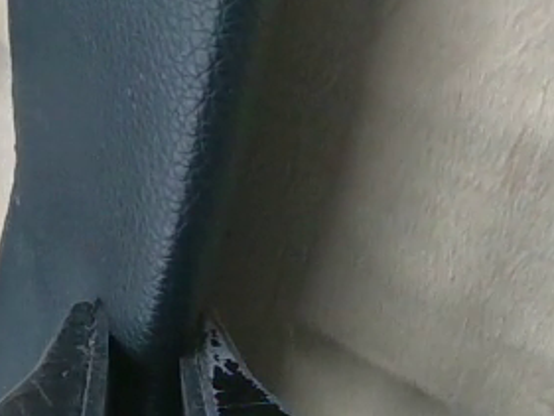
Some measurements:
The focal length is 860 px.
Input: How far is the spot at pixel (411,69) from where the picture was taken, in centimeters?
Output: ~13.9 cm
Input: Of the spot at pixel (225,180) and the spot at pixel (87,247), which sits deeper in the scene?
Output: The spot at pixel (87,247)
Input: which of the spot at pixel (154,190) and the spot at pixel (543,229) does the camera see from farther away
Output: The spot at pixel (543,229)
Input: what's the real distance the spot at pixel (543,229) to the spot at pixel (225,180)
Answer in centimeters.
Output: ~5.1 cm
Input: At what distance from the camera does the spot at pixel (286,109) appear, in centimeters?
Output: ~16.1 cm
